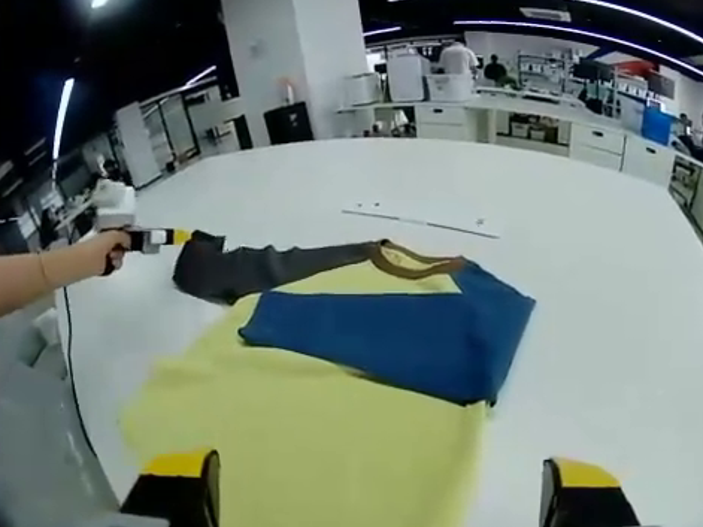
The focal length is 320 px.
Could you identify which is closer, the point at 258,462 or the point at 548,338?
the point at 258,462

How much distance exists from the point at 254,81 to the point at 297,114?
2.520 feet

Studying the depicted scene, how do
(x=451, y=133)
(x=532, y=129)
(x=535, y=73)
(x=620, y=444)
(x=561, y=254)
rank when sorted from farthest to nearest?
(x=535, y=73) → (x=532, y=129) → (x=451, y=133) → (x=561, y=254) → (x=620, y=444)

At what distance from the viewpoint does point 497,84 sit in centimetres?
437.4

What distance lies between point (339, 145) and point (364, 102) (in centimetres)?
162.4

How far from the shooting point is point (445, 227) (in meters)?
0.49

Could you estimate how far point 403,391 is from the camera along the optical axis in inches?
10.15

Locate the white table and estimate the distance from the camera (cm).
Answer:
[599,318], 27.5 cm

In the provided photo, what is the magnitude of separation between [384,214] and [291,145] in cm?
96.9

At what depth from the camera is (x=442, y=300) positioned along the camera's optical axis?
34.0 centimetres

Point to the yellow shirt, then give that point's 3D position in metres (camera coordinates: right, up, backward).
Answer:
[330,436], at (-0.019, -0.143, -0.233)

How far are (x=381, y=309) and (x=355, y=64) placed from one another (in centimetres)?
330.4

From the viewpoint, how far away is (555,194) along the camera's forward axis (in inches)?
21.85

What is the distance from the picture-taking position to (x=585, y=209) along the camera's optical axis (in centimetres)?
48.9

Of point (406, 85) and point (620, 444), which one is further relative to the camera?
point (406, 85)

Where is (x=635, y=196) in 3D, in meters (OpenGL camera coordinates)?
(0.685, 0.204, -0.532)

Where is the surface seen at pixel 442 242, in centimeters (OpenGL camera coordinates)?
(13.4, 3.3, -45.3)

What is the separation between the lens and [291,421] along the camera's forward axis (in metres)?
0.25

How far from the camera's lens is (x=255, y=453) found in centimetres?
22.8
